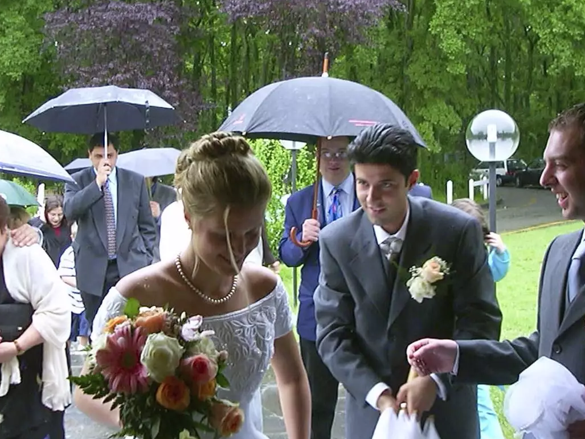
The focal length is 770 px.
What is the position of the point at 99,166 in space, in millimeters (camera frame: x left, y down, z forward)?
(1200, -331, 4737)

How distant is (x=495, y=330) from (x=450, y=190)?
4264mm

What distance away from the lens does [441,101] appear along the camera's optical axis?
714 centimetres

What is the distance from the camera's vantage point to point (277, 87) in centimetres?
387

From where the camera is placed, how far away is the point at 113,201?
15.9 ft

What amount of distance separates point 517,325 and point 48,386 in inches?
169

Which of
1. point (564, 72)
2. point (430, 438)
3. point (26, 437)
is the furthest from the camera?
point (564, 72)

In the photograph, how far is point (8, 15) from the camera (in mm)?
5486

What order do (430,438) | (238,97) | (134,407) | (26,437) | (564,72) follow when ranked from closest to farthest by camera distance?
(134,407)
(430,438)
(26,437)
(238,97)
(564,72)

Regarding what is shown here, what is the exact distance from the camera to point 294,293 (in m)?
5.99

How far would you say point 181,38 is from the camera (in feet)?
19.6

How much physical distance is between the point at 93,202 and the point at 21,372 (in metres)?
1.89

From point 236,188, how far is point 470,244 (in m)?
1.01

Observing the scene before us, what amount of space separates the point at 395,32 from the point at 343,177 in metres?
3.13

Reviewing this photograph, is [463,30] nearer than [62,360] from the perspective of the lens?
No

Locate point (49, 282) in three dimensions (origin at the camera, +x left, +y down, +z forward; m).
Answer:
(0.98, 0.25, 3.06)

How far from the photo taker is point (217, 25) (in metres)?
6.04

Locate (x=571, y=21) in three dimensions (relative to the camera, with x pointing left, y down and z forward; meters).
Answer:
(-2.40, -1.70, 6.77)

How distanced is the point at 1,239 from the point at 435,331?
174cm

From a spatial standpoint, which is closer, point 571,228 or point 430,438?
point 430,438

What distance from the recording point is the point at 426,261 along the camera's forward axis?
2327mm

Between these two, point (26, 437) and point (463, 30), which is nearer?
point (26, 437)

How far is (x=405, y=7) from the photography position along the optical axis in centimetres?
657
